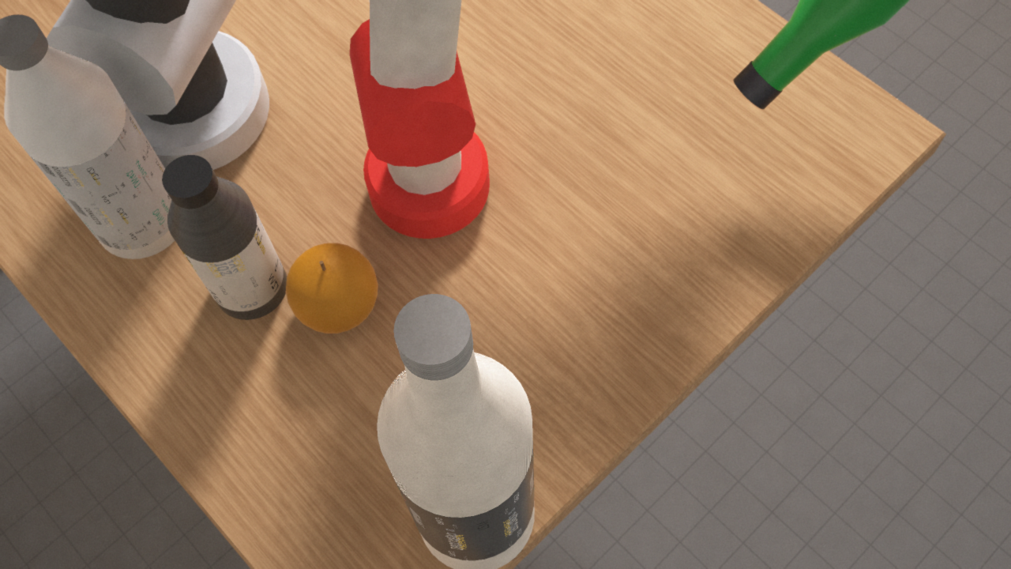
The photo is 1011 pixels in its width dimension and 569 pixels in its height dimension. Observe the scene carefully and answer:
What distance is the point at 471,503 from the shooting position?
50.0 centimetres

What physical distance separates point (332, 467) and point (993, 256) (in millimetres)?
1127

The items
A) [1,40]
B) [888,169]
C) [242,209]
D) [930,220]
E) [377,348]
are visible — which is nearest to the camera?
[1,40]

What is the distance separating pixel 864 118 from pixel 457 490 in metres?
0.49

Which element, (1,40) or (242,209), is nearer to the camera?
(1,40)

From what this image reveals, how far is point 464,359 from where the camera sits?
0.41 meters

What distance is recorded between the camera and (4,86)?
836 millimetres

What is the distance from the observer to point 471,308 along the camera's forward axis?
0.74 meters

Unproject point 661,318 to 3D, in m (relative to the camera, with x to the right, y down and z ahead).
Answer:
(0.110, 0.024, 0.729)

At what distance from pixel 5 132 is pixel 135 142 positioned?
0.673 ft

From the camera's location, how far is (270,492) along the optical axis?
683mm

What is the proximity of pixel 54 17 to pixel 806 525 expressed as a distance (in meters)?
1.02

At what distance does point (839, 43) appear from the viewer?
0.68 metres

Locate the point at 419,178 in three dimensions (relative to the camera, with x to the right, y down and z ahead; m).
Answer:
(-0.060, -0.074, 0.719)

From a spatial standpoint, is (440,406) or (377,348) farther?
(377,348)

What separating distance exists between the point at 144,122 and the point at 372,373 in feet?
0.85

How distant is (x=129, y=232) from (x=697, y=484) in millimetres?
844

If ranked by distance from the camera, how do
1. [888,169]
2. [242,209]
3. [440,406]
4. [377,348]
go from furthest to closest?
1. [888,169]
2. [377,348]
3. [242,209]
4. [440,406]

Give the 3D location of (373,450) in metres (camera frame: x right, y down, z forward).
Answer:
(-0.089, 0.111, 0.694)

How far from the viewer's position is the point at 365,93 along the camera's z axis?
0.65 m

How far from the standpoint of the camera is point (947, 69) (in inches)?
63.20

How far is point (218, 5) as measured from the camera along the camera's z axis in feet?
2.35
